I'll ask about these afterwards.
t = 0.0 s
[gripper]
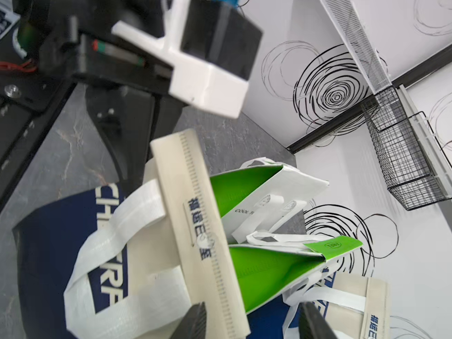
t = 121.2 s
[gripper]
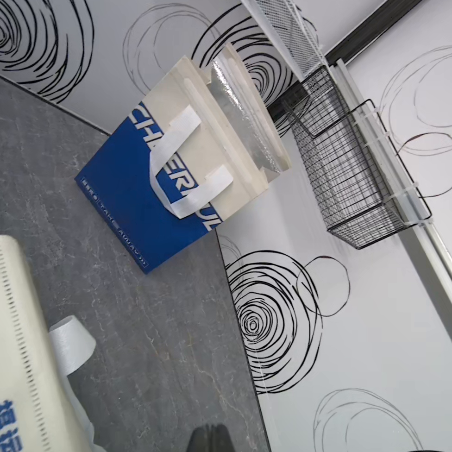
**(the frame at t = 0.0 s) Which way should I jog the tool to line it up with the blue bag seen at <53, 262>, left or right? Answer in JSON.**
{"answer": "left"}

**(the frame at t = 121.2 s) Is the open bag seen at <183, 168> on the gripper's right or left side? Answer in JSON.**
{"answer": "left"}

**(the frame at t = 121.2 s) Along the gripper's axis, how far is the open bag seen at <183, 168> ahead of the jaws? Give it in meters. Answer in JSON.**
{"answer_m": 0.402}

